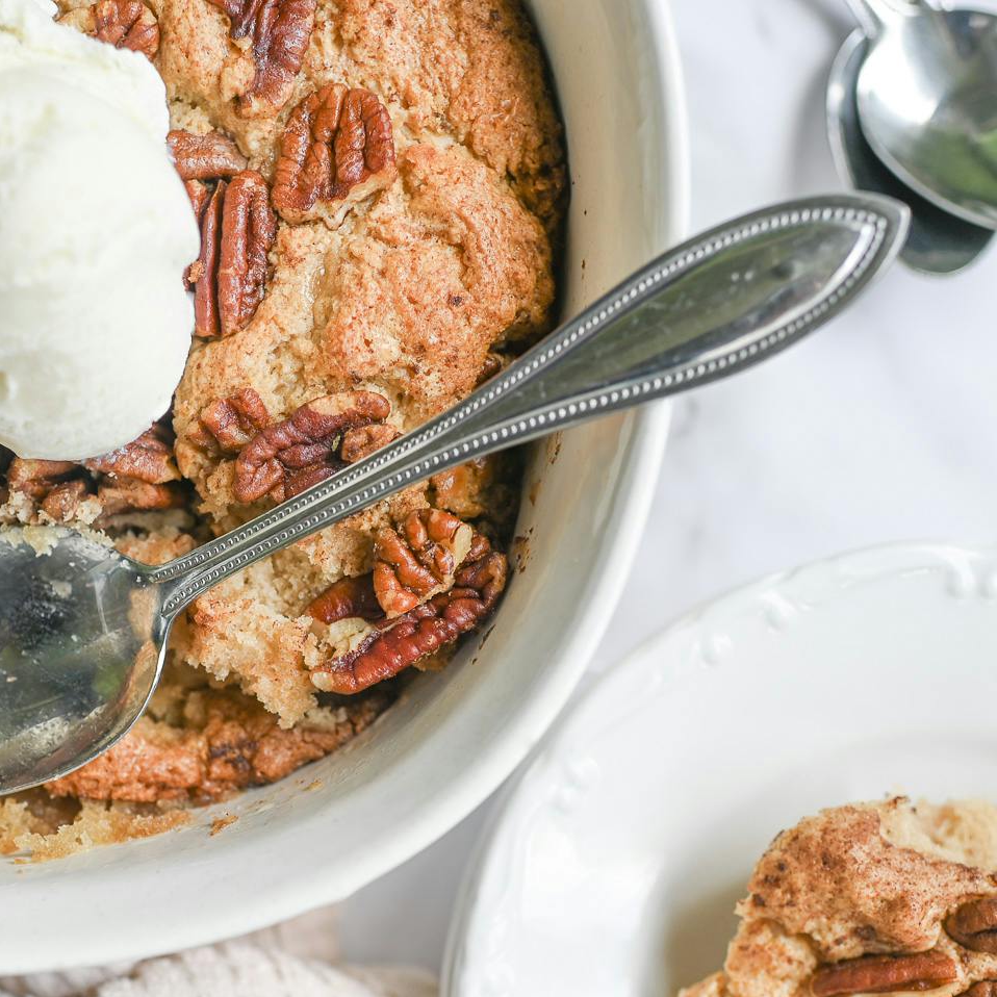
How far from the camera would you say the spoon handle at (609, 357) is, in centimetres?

28.7

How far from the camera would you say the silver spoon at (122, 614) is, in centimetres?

32.7

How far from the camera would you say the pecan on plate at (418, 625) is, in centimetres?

32.0

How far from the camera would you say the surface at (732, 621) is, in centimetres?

37.2

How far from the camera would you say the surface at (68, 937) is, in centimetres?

30.5

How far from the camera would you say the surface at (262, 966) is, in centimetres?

39.8

